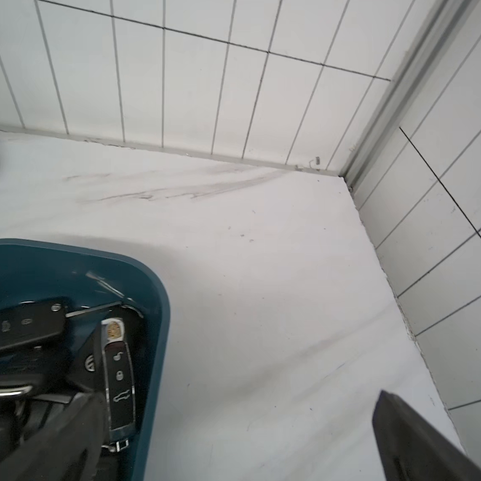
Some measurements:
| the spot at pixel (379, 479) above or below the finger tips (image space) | below |
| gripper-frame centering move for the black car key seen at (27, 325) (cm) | 16.6 left / 6.0 down |
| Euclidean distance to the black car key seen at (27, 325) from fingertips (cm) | 20.7 |
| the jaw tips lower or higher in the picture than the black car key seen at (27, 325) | lower |
